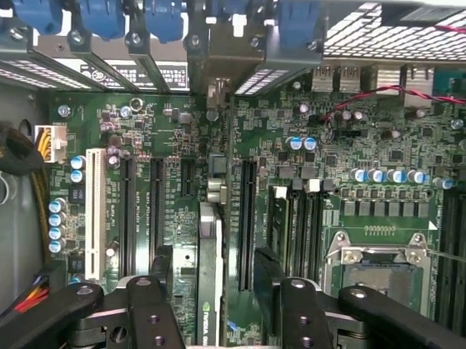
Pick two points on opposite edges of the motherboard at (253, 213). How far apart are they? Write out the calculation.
Actual size ≈ 27.1 cm
Edge pixels: (50, 224), (442, 204)
Size in pixels = √((442 - 50)² + (224 - 204)²) = 393 px
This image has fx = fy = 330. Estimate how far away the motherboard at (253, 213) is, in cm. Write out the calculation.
Distance = focal length × actual size / size in pixels = 330 × 27.1 / 393 = 22.8 cm
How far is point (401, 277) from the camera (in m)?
0.230
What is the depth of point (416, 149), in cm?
22.7
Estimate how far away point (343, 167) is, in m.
0.226
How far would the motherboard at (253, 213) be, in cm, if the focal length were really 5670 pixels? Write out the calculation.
Distance = focal length × actual size / size in pixels = 5670 × 27.1 / 393 = 391.0 cm
